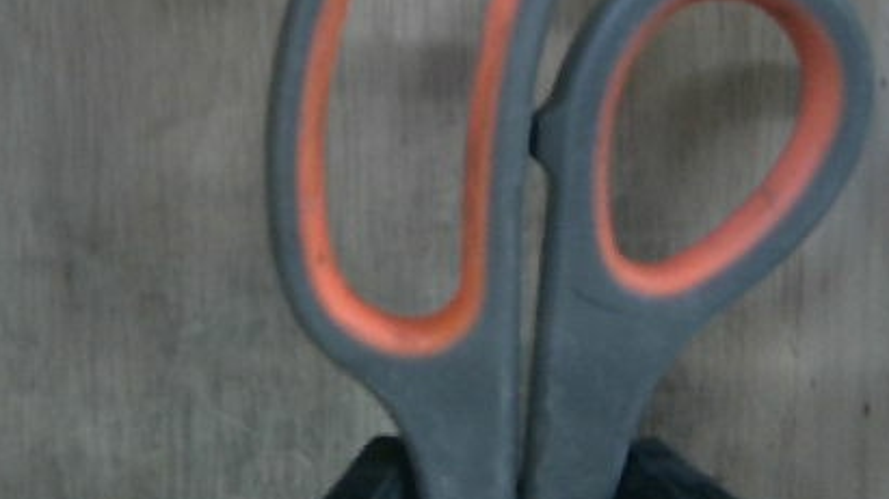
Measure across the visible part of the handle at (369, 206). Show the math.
Real span ≈ 3.5 cm
Opposite edges: (269, 197), (519, 220)
Span in pixels = √((519 - 269)² + (220 - 197)²) = 251 px
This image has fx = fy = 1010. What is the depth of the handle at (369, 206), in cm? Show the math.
Distance = focal length · real span / span in pixels = 1010 · 3.5 / 251 = 14.1 cm
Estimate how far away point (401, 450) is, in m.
0.141
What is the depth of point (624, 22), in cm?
13.4
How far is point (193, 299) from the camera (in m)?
0.169
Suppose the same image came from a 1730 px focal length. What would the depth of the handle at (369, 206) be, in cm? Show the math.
Distance = focal length · real span / span in pixels = 1730 · 3.5 / 251 = 24.1 cm
